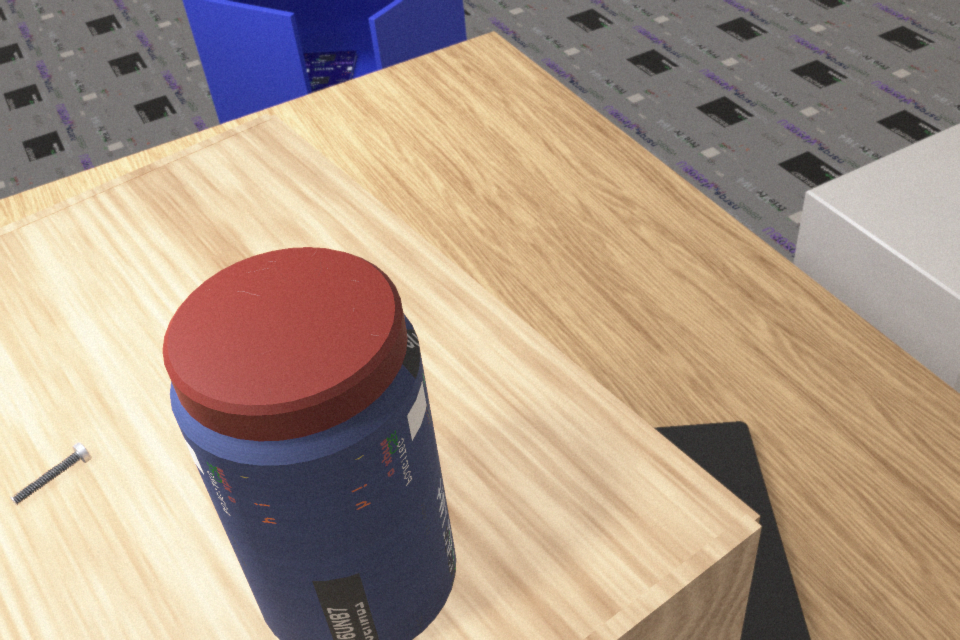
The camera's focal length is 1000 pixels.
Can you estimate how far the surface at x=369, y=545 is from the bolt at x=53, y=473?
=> 193 mm
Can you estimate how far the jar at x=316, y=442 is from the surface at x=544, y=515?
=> 151 mm
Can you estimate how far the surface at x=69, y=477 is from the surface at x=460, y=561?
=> 183 mm
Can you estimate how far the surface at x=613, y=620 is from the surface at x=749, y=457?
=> 814 mm
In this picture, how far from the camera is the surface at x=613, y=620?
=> 372 mm
